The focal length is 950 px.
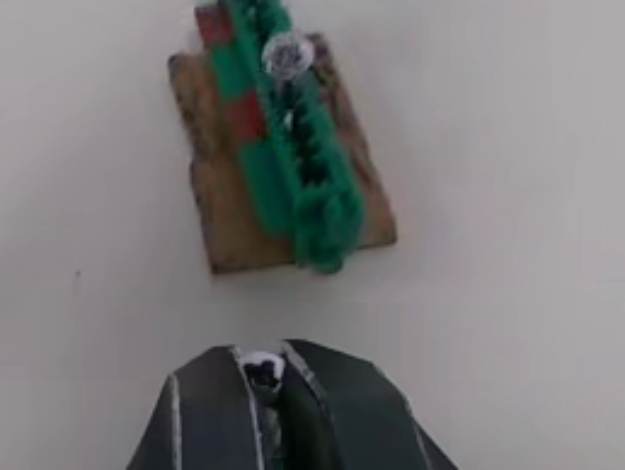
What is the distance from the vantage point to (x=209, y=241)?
13.3 cm

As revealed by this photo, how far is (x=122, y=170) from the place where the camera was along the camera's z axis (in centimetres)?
14.5

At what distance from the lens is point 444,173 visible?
0.145 metres

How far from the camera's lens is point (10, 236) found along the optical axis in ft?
0.450

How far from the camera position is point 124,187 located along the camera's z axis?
143mm

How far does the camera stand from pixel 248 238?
133mm

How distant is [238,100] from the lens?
140 mm

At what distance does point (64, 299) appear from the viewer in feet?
0.435

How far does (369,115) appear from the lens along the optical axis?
151 millimetres
